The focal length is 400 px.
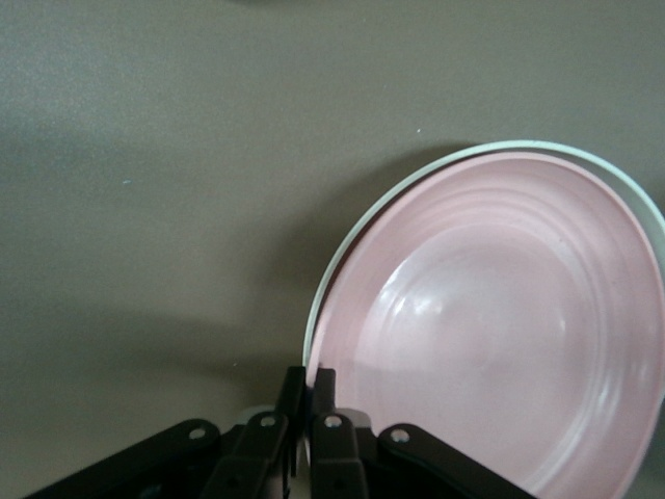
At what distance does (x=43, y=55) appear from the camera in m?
0.159

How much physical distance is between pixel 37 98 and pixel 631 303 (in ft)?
0.896

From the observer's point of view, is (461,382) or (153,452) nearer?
(153,452)

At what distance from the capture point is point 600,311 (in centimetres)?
19.0

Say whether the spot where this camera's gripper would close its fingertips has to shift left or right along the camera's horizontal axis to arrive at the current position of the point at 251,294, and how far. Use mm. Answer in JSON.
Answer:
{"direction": "left", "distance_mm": 29}

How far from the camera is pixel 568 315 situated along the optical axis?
0.191 m

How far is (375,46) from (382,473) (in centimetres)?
16.9

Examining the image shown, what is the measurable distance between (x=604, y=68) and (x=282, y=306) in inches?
7.90

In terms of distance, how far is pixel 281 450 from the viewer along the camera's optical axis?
108 mm

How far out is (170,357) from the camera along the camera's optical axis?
189mm

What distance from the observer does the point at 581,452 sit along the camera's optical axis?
0.196 m

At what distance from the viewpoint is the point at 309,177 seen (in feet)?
0.609

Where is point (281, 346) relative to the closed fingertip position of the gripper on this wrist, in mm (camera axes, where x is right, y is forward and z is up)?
(-16, 33, 17)

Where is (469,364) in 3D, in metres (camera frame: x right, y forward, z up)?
(0.063, 0.189, -0.052)

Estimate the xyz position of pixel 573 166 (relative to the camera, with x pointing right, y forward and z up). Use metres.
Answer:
(0.096, 0.162, 0.035)

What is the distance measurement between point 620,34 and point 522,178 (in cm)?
11.0

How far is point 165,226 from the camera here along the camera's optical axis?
17.8 centimetres

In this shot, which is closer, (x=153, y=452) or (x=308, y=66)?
(x=153, y=452)

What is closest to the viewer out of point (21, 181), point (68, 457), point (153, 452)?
point (153, 452)

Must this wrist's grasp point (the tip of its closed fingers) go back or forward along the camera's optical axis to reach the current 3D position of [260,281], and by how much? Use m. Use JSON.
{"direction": "forward", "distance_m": 0.026}

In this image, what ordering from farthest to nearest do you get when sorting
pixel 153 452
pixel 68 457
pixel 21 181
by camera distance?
pixel 68 457 > pixel 21 181 > pixel 153 452

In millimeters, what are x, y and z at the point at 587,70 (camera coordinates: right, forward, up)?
(126, 200, 92)

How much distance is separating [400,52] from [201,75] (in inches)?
3.52

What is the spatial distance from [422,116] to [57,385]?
0.686 feet

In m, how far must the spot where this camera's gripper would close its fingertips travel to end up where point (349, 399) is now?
0.017

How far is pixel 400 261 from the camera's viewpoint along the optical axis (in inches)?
6.67

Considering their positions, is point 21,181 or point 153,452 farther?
point 21,181
